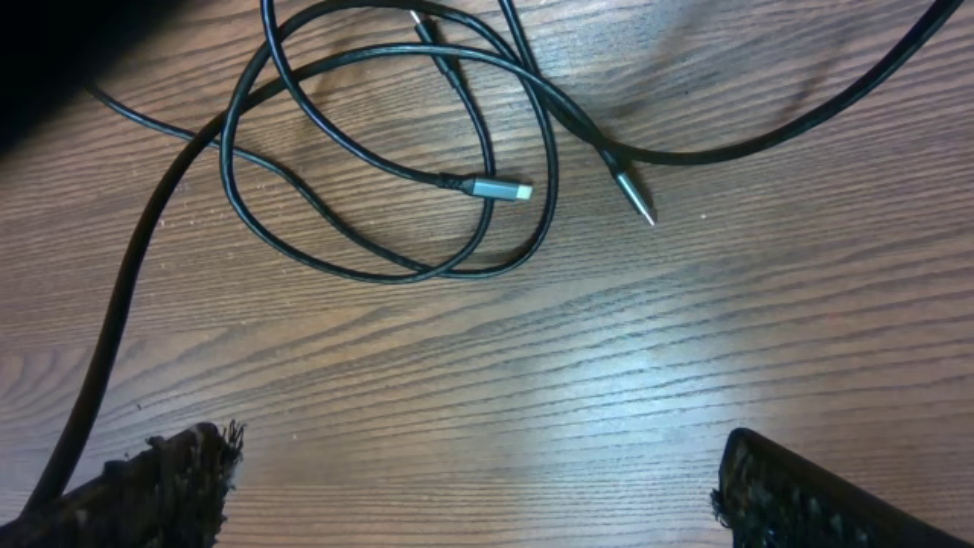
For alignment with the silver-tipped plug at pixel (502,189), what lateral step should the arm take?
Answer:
0.8cm to the right
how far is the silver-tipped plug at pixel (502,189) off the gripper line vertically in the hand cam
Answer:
1.2cm up
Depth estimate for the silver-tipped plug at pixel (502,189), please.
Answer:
22.5cm
